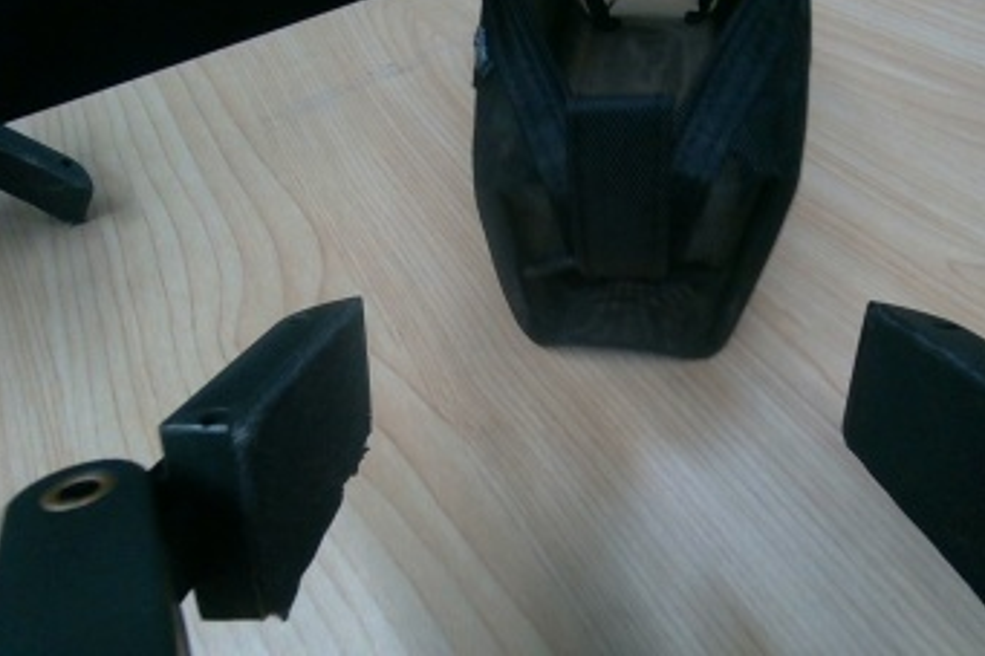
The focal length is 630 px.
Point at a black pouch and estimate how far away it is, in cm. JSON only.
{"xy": [642, 111], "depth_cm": 10.5}
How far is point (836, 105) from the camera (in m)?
0.242
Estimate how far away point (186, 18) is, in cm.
37.8
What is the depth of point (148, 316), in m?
0.198
